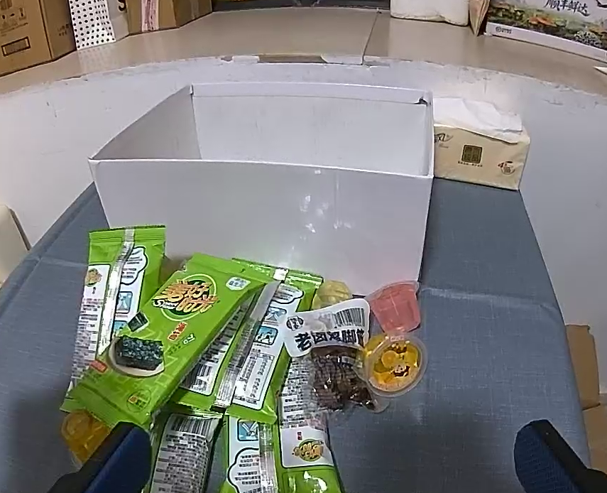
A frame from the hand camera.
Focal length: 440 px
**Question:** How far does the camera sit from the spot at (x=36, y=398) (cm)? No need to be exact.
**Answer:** 30 centimetres.

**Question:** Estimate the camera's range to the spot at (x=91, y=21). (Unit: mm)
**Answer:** 797 millimetres.

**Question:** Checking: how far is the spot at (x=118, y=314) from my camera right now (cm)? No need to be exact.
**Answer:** 30 centimetres.

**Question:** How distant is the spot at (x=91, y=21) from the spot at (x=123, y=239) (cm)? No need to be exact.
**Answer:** 76 centimetres.

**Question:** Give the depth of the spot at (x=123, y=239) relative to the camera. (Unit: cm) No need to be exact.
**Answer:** 33 centimetres.

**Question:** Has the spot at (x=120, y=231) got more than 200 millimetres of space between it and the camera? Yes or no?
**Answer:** Yes.

